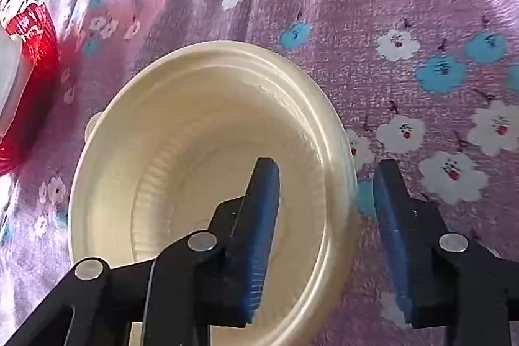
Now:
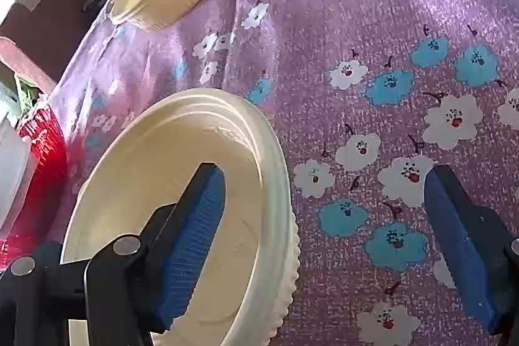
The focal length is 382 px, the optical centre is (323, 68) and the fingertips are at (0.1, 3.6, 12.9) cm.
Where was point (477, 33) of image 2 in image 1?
out of view
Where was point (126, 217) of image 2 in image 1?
[141, 160]
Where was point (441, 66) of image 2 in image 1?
[495, 66]
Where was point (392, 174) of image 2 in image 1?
[433, 166]
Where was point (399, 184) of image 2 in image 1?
[439, 178]
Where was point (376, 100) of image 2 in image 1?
[426, 84]
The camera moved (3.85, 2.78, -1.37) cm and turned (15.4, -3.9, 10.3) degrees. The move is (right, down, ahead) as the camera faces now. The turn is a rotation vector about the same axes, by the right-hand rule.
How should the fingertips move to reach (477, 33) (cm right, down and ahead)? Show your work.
Same point in image 1: out of view, so can't triangulate
Depth by eye ≈ 15.4 cm
Right of the camera ≈ 6.6 cm
Down from the camera ≈ -1.5 cm
From the fingertips = (right, down, depth) − fingertips = (6.6, -1.5, 15.4) − (0.1, 3.6, 12.9) = (6.5, -5.1, 2.5) cm
Would closing now pinch that exact spot? no
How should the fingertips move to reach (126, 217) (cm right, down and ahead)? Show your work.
Same point in image 1: (141, 160)
Lens distortion: too large to triangulate
Depth by eye ≈ 17.8 cm
Right of the camera ≈ -10.8 cm
Down from the camera ≈ 8.2 cm
From the fingertips = (right, down, depth) − fingertips = (-10.8, 8.2, 17.8) − (0.1, 3.6, 12.9) = (-10.9, 4.6, 4.9) cm
Would closing now pinch that exact spot? no
